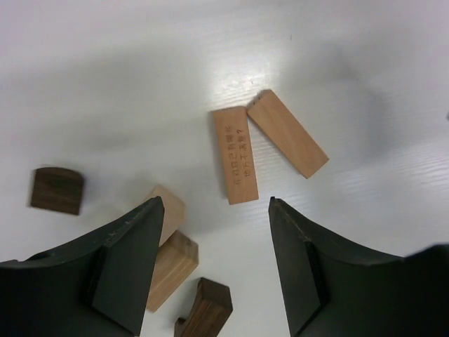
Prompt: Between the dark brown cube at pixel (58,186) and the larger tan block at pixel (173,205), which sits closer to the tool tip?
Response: The larger tan block

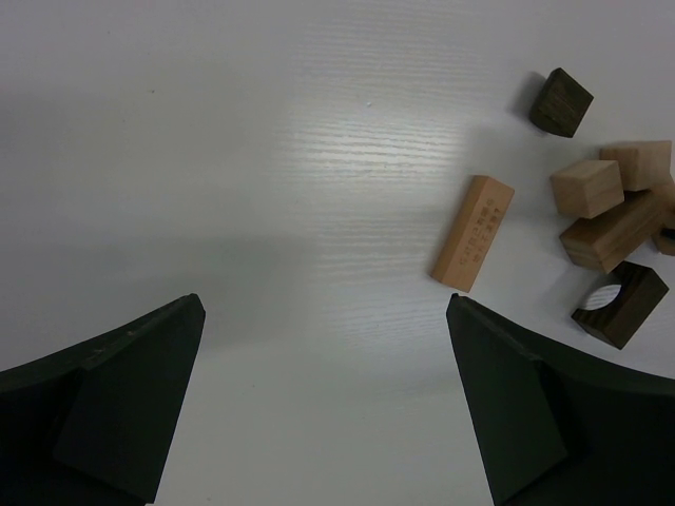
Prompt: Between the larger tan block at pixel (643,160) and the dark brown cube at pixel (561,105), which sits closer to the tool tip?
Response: The dark brown cube

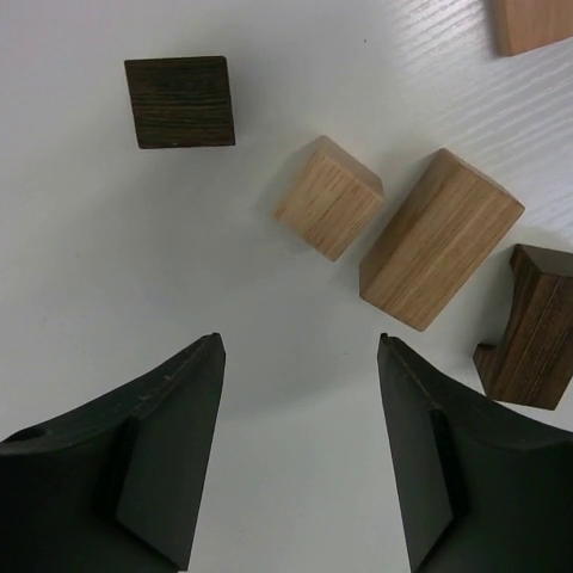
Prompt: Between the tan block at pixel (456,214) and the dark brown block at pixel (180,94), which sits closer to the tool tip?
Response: The tan block

